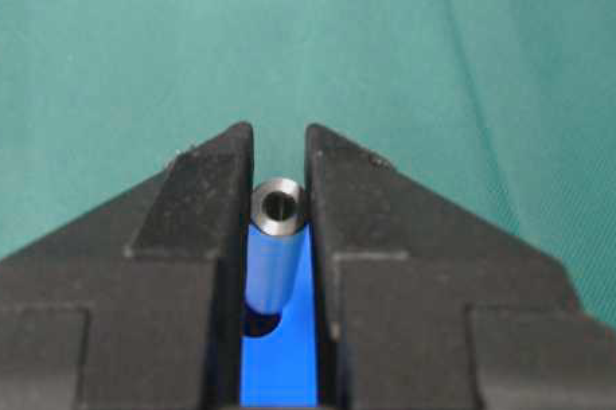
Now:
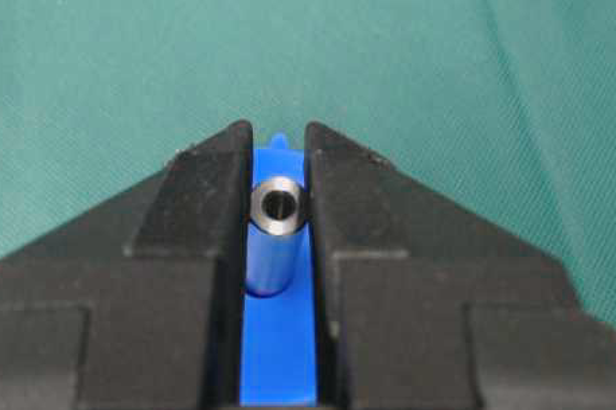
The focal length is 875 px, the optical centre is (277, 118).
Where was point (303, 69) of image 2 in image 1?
[294, 122]
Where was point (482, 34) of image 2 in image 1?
[459, 92]
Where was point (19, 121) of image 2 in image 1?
[31, 168]
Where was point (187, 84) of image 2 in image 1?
[187, 135]
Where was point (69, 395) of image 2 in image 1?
on the gripper
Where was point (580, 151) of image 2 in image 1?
[548, 202]
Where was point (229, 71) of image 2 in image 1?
[225, 124]
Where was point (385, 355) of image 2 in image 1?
on the gripper
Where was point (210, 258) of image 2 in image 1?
on the gripper
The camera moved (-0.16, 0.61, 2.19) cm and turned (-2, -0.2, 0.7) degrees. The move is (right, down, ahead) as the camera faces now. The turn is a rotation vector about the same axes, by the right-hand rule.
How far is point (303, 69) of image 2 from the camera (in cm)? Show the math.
In image 1: (294, 122)
Lens distortion: small
With the camera's turn undone = (294, 122) rotated by (2, 0.2, -0.7) degrees = (297, 91)
Disparity in y = 91 − 69 = 22 px
Pixels from centre = 91 − 118 = -27 px
Depth = (focal length × move down − pixels from centre × move ahead) ÷ disparity = (875 × 0.61 − (-27) × 2.19) ÷ 22 = (533.75 − (-59.13)) ÷ 22 = 592.88 ÷ 22 = 26.9 cm
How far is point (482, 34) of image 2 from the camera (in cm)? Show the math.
In image 1: (459, 92)
Lens distortion: small
With the camera's turn undone = (459, 92) rotated by (2, 0.2, -0.7) degrees = (462, 59)
Disparity in y = 59 − 34 = 25 px
Pixels from centre = 59 − 118 = -59 px
Depth = (focal length × move down − pixels from centre × move ahead) ÷ disparity = (875 × 0.61 − (-59) × 2.19) ÷ 25 = (533.75 − (-129.21)) ÷ 25 = 662.96 ÷ 25 = 26.5 cm
